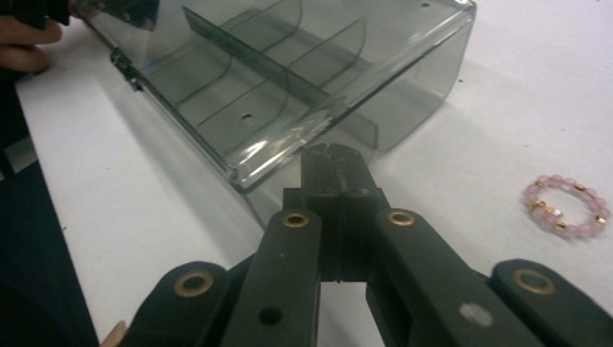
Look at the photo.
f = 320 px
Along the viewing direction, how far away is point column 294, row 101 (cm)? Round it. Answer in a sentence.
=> In camera coordinates, point column 294, row 101 has a depth of 18 centimetres.
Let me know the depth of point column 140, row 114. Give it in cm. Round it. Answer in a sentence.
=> Point column 140, row 114 is at a depth of 19 centimetres.
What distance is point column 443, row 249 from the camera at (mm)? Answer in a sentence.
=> Point column 443, row 249 appears at a camera distance of 61 millimetres.
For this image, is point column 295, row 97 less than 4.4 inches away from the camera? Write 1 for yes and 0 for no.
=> 0
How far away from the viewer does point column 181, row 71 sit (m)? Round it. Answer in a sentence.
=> Point column 181, row 71 appears at a camera distance of 0.21 metres.
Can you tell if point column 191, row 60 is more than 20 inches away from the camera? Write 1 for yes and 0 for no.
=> 0
